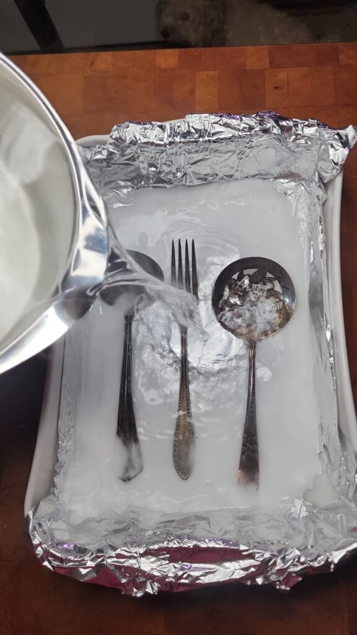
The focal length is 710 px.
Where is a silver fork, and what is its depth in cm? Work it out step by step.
Pixel: (184, 385)
Opposite edges: (184, 480), (186, 242)
Span in the image = √((186 − 184)² + (480 − 242)²) = 238 px
Actual span ≈ 17.8 cm
Distance from the camera = focal length × actual span / span in the image = 710 × 17.8 / 238 = 53.1 cm
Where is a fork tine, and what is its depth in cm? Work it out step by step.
Pixel: (194, 273)
Opposite edges: (193, 240), (196, 299)
Span in the image = √((196 − 193)² + (299 − 240)²) = 59 px
Actual span ≈ 4.6 cm
Distance from the camera = focal length × actual span / span in the image = 710 × 4.6 / 59 = 55.4 cm
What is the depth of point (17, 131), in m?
0.450
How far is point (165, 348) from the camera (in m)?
0.550
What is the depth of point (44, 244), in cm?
45.8
